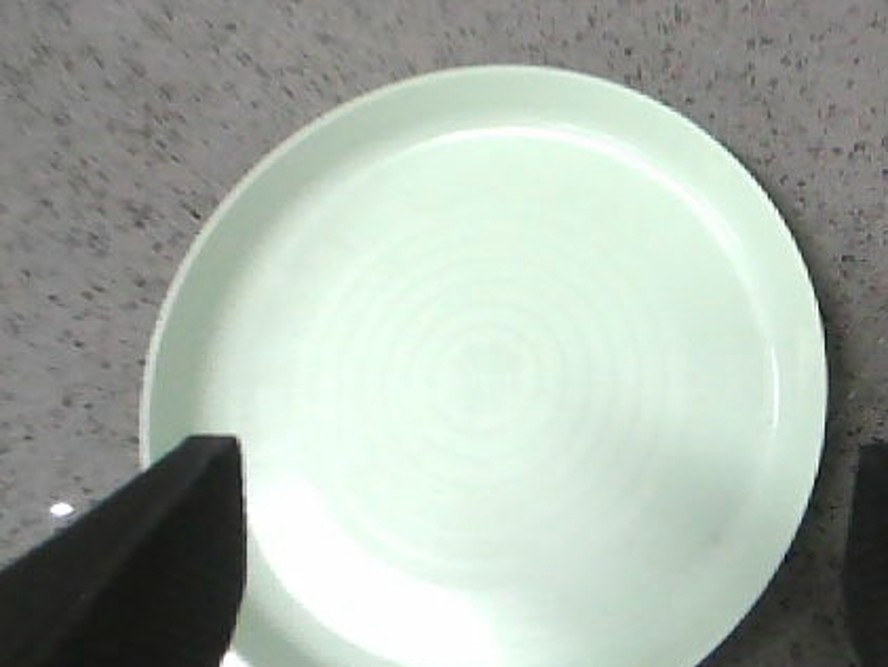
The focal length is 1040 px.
In the photo, the mint-green plate is found to the left of the gripper.
The distance between the lens and the mint-green plate is 11.7 inches.
